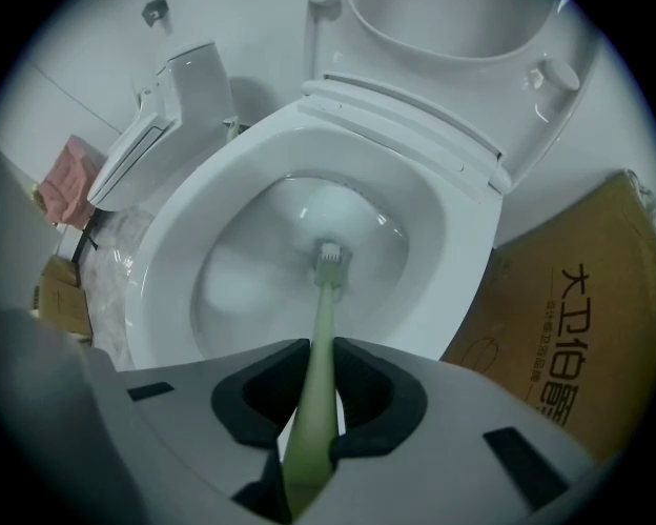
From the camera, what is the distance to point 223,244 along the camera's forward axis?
0.232m

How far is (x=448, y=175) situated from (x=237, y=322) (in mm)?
385

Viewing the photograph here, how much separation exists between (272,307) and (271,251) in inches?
4.37

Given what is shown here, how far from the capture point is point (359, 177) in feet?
0.764

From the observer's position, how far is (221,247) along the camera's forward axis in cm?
23.0

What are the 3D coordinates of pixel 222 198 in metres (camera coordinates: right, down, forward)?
(-0.146, -0.089, 0.186)

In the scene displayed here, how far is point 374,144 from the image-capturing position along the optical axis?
0.175m

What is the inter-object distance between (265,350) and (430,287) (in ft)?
0.428

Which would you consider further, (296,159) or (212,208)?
(296,159)

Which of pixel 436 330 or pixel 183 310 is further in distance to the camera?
pixel 183 310

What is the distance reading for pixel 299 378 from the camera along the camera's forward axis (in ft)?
0.292

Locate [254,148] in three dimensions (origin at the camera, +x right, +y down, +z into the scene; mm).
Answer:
(-102, -159, 181)

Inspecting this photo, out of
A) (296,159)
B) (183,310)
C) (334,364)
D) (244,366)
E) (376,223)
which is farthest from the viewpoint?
(376,223)

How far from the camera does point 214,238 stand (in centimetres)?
20.6

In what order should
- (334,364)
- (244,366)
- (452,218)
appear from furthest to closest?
(452,218) → (334,364) → (244,366)

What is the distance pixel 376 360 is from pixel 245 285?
271 millimetres

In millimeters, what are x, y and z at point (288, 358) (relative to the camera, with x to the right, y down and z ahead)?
(-21, 53, 79)

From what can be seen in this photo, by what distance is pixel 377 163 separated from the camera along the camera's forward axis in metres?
0.193

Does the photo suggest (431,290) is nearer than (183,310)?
Yes

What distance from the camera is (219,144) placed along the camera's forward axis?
20.63 inches

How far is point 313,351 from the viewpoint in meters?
0.105

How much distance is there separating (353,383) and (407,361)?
0.112 ft
